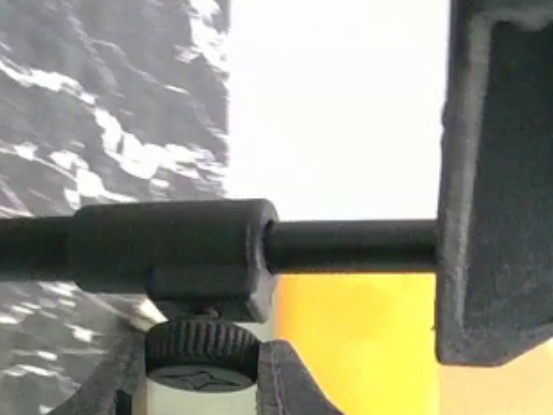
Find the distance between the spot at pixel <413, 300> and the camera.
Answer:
40.1 cm
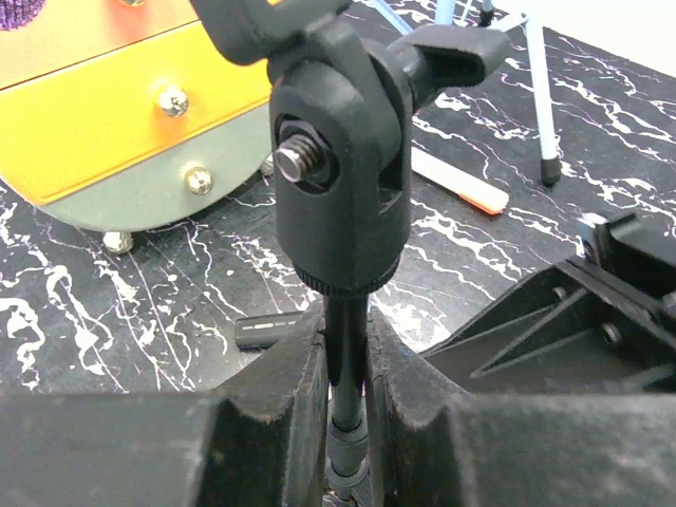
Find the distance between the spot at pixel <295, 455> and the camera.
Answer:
6.1 cm
